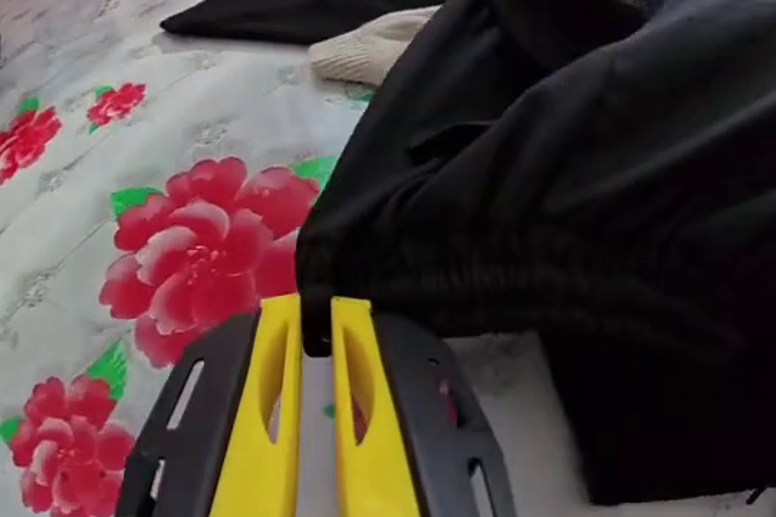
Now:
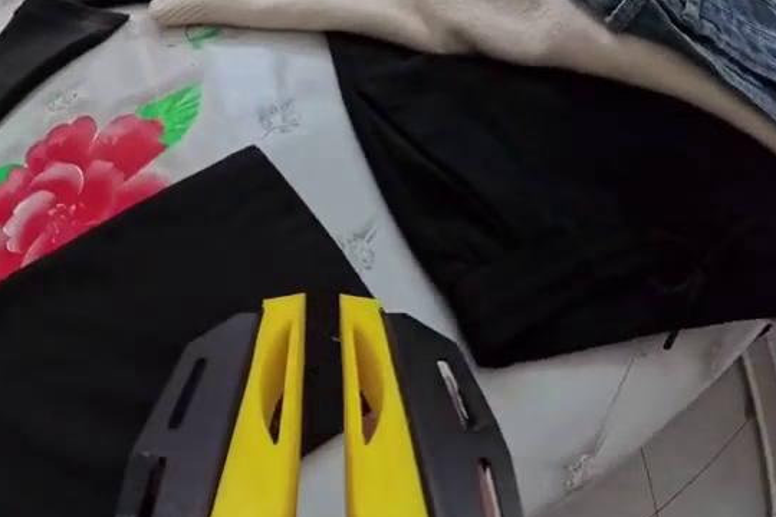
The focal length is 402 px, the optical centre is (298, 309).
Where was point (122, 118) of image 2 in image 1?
[275, 170]
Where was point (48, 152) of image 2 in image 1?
[191, 187]
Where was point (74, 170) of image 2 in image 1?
[218, 213]
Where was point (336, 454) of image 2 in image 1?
out of view
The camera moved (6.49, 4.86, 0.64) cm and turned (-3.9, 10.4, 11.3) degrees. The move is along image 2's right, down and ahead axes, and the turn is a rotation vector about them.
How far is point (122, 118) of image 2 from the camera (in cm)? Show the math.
In image 1: (275, 170)
Lens distortion: too large to triangulate
Estimated depth ≈ 41.5 cm
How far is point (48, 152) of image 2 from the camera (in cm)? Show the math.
In image 1: (191, 187)
Lens distortion: too large to triangulate
Estimated depth ≈ 40.9 cm
